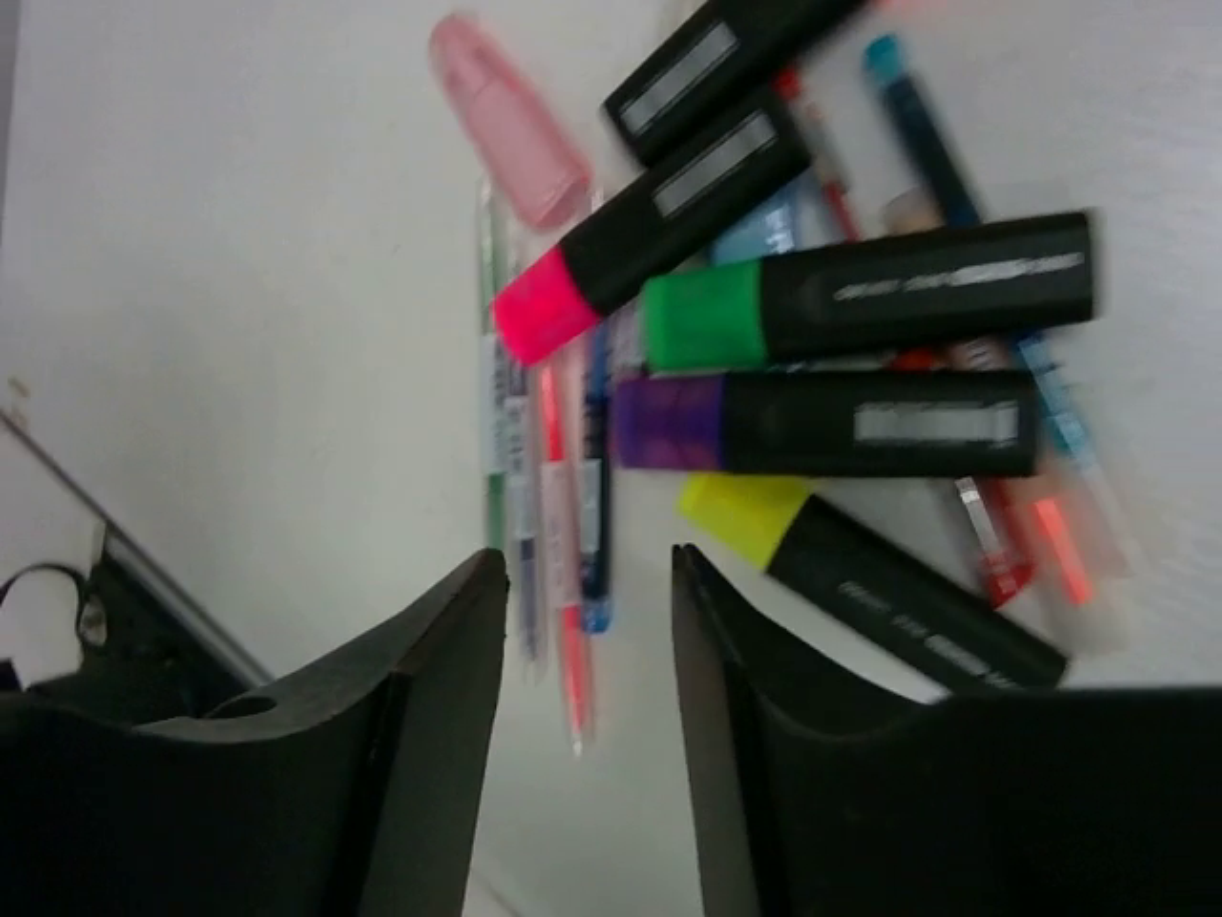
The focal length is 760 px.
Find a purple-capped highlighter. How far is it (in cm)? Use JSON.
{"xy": [816, 425], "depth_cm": 18.1}
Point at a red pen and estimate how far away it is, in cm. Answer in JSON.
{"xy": [554, 472], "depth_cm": 25.0}
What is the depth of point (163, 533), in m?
0.406
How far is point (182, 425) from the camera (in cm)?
38.5
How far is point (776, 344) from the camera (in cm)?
18.6
